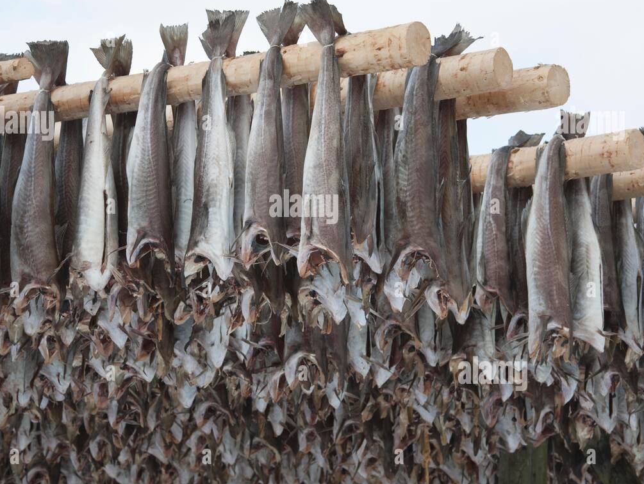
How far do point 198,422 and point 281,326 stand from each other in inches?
111

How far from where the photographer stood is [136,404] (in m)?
6.67

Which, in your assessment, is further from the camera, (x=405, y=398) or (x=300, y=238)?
(x=405, y=398)

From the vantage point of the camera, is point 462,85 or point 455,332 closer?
point 462,85

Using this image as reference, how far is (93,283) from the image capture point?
3.72 m

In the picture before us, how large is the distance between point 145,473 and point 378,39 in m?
6.15

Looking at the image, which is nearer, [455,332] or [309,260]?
[309,260]

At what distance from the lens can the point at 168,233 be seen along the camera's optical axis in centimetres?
366

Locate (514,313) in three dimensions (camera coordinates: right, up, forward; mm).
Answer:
(940, -350, 4184)

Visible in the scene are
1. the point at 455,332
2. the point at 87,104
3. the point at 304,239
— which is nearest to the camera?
the point at 304,239

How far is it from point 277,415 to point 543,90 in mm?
4129

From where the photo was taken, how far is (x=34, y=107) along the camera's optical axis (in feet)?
13.0

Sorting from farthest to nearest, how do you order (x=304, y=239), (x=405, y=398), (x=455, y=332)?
1. (x=405, y=398)
2. (x=455, y=332)
3. (x=304, y=239)

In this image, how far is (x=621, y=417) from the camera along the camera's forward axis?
18.1 ft

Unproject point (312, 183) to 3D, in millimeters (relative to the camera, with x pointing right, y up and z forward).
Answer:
(-38, 233, 3381)

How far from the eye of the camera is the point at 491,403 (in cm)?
503

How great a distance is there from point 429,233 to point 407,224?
10cm

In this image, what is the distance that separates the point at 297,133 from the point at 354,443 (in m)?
4.21

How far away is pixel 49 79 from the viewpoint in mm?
4038

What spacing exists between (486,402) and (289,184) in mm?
2144

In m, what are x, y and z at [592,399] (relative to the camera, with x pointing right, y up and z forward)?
(1.57, -0.92, 4.99)

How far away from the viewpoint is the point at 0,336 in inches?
176

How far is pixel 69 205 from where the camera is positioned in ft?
13.5
